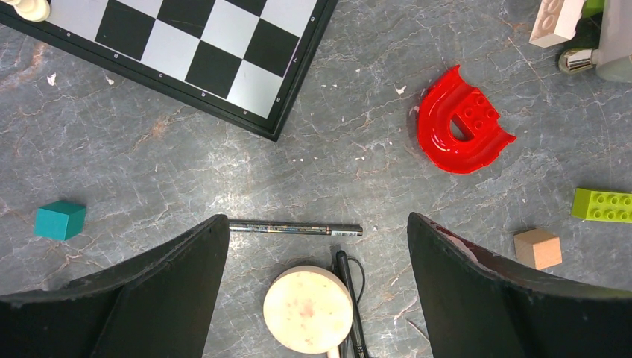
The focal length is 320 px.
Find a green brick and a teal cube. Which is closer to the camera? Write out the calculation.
Green brick: pixel (598, 205), depth ≈ 33.8 cm
Teal cube: pixel (59, 218), depth ≈ 27.3 cm
Depths: 27.3 < 33.8
Answer: teal cube
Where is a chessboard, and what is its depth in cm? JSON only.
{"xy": [220, 52], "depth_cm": 25.6}
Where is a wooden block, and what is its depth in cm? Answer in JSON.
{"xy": [538, 249], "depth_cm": 32.5}
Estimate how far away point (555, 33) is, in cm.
29.1
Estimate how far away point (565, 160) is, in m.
0.346
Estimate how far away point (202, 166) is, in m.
0.305
